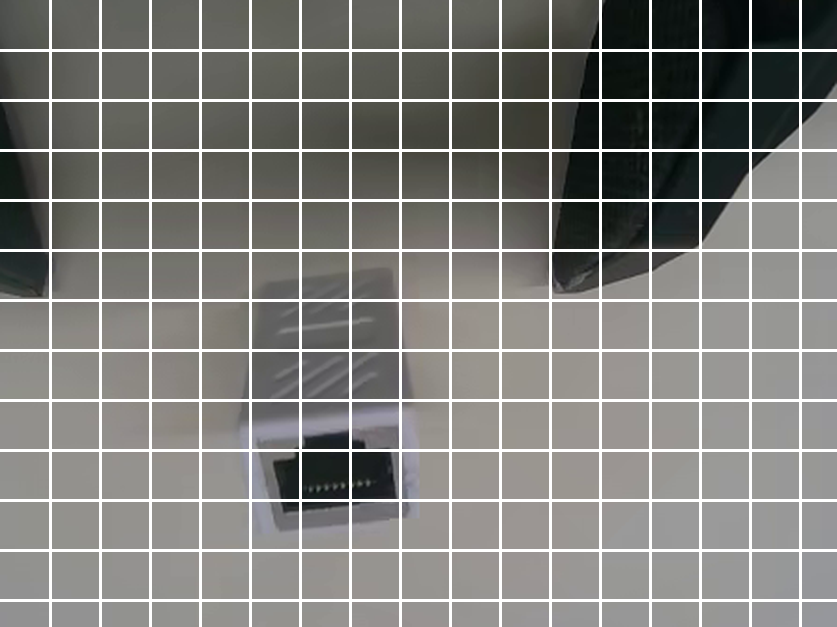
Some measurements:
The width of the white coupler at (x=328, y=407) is 2.0cm.
